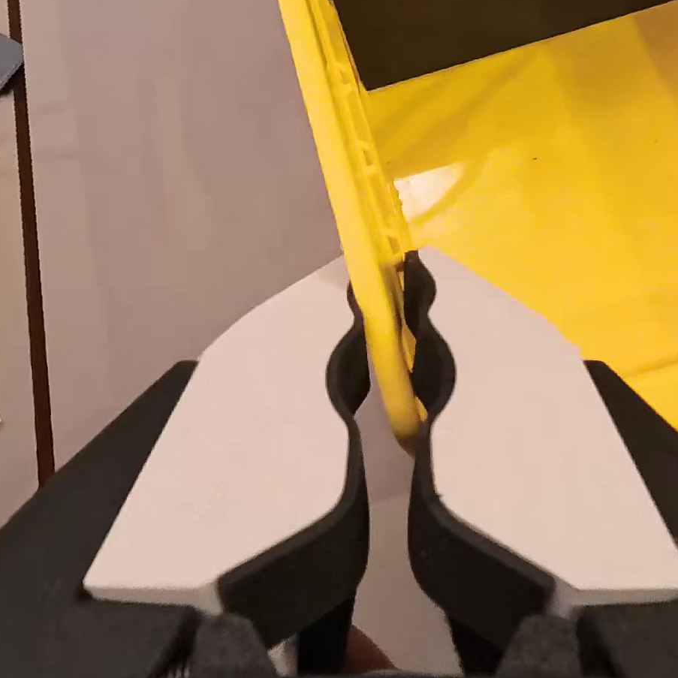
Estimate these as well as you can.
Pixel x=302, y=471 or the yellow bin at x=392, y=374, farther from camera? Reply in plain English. The yellow bin at x=392, y=374 is the farther one.
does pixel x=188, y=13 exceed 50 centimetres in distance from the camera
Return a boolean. False
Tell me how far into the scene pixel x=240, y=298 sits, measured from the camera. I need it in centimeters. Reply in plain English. It's roughly 22.6 centimetres from the lens.
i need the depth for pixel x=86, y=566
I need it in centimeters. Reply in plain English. 6.9 centimetres, roughly.
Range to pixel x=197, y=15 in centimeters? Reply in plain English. It's 25.6 centimetres away.
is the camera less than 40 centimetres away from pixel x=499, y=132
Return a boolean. True
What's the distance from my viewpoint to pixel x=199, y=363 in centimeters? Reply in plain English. Estimated at 9.7 centimetres.
